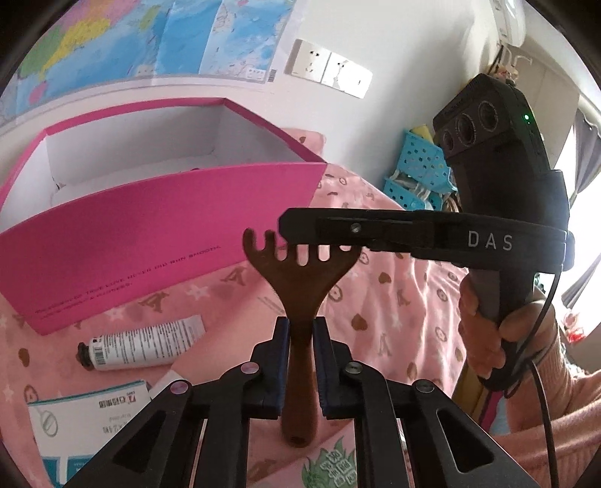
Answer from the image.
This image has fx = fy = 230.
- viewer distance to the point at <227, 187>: 0.144m
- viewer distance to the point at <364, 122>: 0.566m
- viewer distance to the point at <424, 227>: 0.076m
